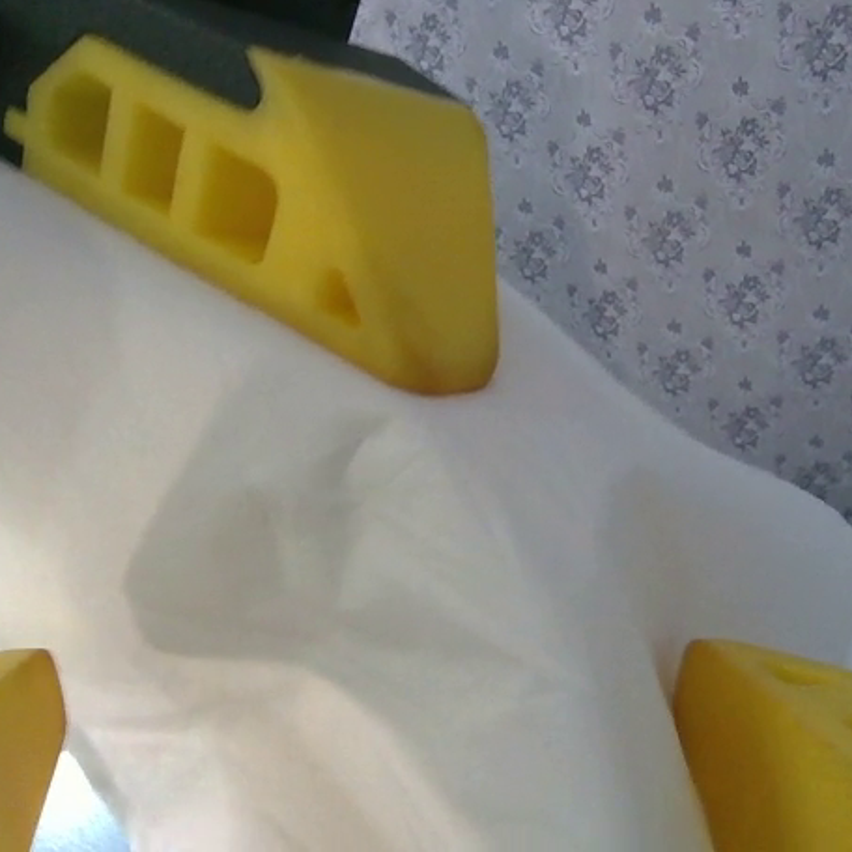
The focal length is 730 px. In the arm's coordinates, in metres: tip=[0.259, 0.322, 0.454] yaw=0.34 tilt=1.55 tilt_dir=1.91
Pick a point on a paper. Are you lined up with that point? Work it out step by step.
Paper: at (346, 613)
Spot straight below the gripper: (371, 680)
Offset right in the image ≈ 0.002 m
Offset up in the image ≈ -0.012 m, after correcting for the viewing angle (in raw pixels, the point is above the landing spot)
Image right, in the arm's axes = (cos(yaw), sin(yaw)) = (cos(0.34), sin(0.34)) = (0.943, 0.333)
Image up, in the arm's axes = (-sin(yaw), cos(yaw)) = (-0.333, 0.943)
Move = offset right × image right + offset up × image up = 0.002 × (0.943, 0.333) + (-0.012) × (-0.333, 0.943) = (0.006, -0.011) m
Goal = tip + move = (0.259, 0.322) + (0.006, -0.011) = (0.265, 0.311) m
Length of the move = √(0.006² + (-0.011)²) = 0.013 m
Lined up (within 0.02 m)? 0.013 < 0.02, so yes
